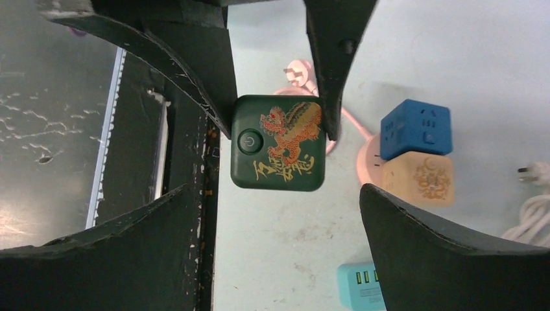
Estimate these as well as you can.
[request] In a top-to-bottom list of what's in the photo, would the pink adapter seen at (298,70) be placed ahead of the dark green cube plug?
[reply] yes
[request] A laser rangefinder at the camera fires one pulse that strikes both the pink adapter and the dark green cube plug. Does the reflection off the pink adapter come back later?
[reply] yes
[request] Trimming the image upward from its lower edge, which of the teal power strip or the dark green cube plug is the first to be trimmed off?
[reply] the teal power strip
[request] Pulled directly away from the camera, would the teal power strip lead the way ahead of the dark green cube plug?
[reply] yes
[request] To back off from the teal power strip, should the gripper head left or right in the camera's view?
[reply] left
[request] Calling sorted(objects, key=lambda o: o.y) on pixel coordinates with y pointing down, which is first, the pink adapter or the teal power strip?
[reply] the pink adapter
